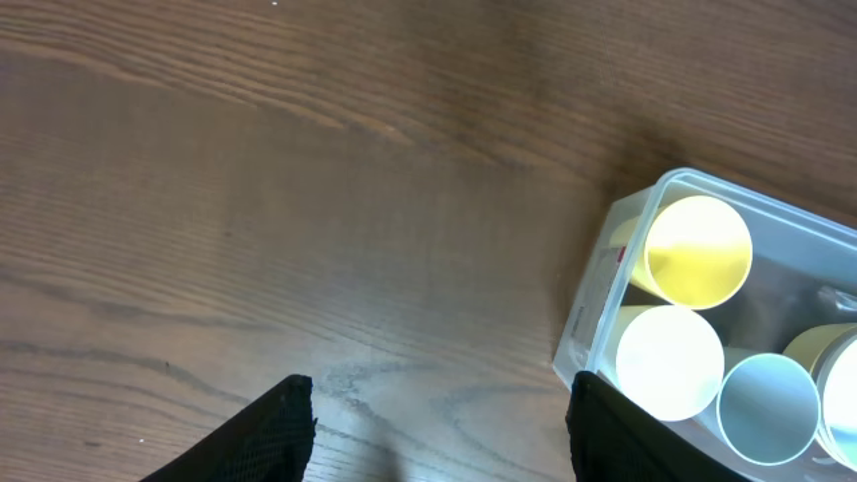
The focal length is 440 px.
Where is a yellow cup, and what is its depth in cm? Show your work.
Pixel: (691, 267)
Endpoints: (674, 303), (722, 201)
Apparent size = √((722 - 674)² + (303 - 201)²) = 113 px
Physical size ≈ 7.7 cm
Depth = focal length · physical size / apparent size = 440 · 7.7 / 113 = 30.0 cm
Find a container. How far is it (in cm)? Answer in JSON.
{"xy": [805, 247], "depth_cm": 33.4}
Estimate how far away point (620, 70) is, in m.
0.388
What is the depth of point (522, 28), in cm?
38.5
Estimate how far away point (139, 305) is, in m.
0.369
